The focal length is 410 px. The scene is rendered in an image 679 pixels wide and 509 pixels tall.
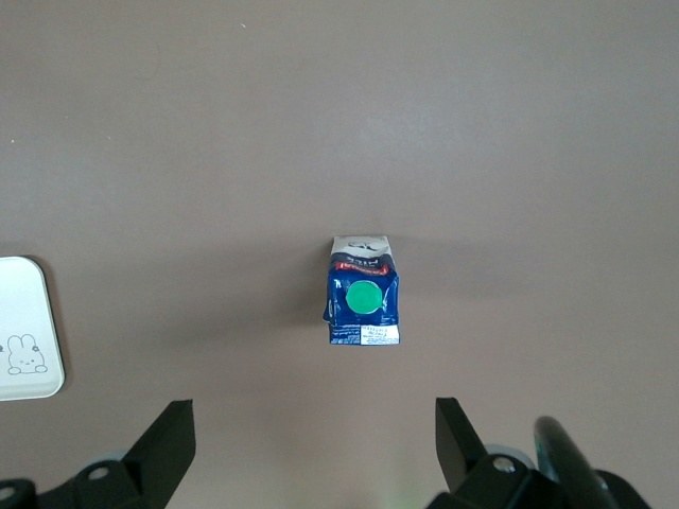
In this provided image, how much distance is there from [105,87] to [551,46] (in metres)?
0.601

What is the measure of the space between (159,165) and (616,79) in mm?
634

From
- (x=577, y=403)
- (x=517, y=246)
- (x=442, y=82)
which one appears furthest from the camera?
(x=577, y=403)

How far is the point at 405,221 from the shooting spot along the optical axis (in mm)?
583

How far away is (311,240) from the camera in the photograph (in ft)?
1.935

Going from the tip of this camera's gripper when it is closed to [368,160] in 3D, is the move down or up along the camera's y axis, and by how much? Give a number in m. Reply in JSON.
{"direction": "up", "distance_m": 0.192}

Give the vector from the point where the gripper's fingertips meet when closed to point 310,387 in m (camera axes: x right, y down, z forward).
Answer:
(-0.038, 0.143, 0.468)

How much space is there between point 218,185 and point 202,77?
0.472ft

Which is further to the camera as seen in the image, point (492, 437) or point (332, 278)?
point (492, 437)

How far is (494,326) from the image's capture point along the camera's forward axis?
2.001 feet

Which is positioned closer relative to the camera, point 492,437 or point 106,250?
point 106,250

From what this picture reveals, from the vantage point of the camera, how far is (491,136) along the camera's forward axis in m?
0.560

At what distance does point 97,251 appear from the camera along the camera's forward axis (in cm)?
59.6

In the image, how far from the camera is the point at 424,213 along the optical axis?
0.581 metres

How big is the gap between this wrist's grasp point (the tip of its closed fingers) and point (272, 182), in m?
0.451

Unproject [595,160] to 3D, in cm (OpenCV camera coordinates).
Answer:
(35.2, -13.3, 56.4)

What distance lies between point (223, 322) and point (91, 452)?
31.8 centimetres

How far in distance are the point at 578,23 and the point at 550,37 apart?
0.039 m

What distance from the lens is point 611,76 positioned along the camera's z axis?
0.544 meters

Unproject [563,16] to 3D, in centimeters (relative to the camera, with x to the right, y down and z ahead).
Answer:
(29.0, -31.3, 53.1)

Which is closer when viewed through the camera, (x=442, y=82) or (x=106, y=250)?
(x=442, y=82)

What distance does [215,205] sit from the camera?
0.582m

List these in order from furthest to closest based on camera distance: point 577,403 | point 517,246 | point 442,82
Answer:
point 577,403 → point 517,246 → point 442,82

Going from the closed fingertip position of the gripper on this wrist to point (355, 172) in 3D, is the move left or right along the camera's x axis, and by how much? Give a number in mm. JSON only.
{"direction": "right", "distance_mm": 30}

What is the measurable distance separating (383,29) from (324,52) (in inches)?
3.29

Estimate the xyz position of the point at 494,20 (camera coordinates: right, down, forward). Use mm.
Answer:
(200, -309, 533)

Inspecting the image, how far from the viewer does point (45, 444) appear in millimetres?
656
